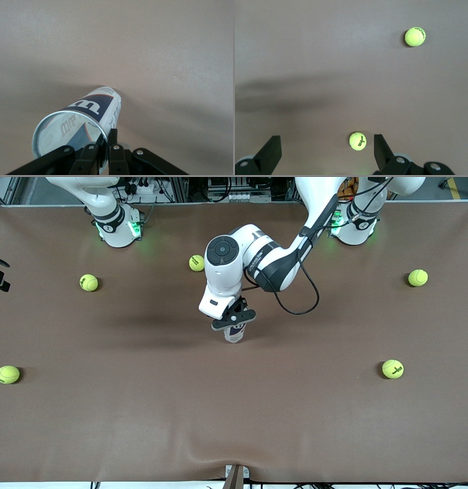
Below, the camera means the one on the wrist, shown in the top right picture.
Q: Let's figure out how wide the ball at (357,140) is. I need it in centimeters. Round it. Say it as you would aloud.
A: Seven centimetres
